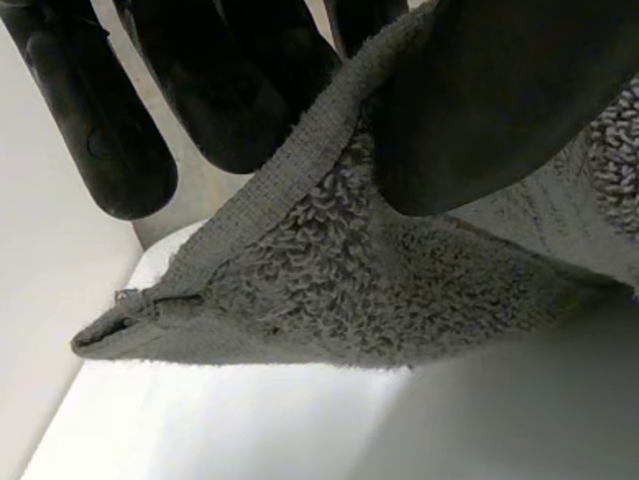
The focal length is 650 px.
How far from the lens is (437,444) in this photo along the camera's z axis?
27.3 cm

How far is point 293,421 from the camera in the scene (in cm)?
31.1

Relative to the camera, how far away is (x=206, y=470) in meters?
0.30

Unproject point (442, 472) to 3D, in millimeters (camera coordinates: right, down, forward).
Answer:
(49, 93, 262)

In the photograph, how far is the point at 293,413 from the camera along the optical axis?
31.5cm

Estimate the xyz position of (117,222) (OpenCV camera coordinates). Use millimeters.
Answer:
(-189, -16, 602)

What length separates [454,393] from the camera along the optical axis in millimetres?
293

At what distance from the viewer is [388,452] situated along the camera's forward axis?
277 mm

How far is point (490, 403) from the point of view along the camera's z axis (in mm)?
282

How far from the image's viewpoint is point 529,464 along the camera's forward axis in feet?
0.83

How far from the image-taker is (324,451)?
0.29 m
